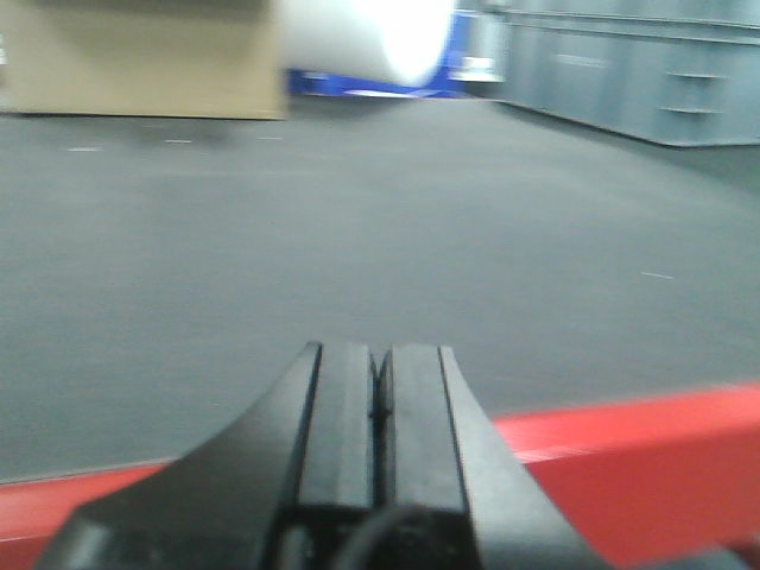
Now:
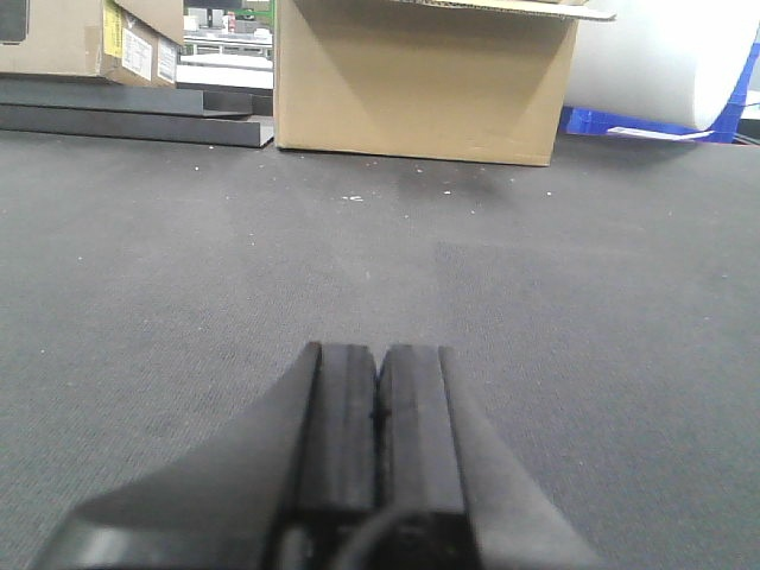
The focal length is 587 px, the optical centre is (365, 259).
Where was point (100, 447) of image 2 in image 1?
out of view
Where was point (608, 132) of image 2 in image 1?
[345, 93]
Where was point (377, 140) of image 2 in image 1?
[115, 100]
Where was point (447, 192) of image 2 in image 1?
[182, 140]
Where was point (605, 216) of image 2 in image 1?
[316, 150]
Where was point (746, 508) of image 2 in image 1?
[342, 294]
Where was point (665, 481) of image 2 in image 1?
[293, 288]
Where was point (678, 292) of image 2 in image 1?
[352, 192]
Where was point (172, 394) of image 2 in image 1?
out of view
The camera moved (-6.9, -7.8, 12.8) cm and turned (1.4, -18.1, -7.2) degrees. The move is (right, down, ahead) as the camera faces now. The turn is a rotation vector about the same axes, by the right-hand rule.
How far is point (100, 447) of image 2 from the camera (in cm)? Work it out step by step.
In image 1: out of view, so can't triangulate
Depth by eye ≈ 29.2 cm
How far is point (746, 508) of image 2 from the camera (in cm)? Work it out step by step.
In image 1: (342, 294)
Lens distortion: small
With the camera's turn undone = (342, 294) rotated by (-1.4, 18.1, 7.2) degrees = (526, 319)
Parallax in x = 526 − 746 = -220 px
Pixels from centre = 526 − 365 = 161 px
Depth = (focal length × move right − pixels from centre × move ahead) ÷ parallax = (587 × (-6.9) − 161 × 12.8) ÷ (-220) = (-4050.3 − 2060.8) ÷ (-220) = -6111.1 ÷ (-220) = 27.8 cm
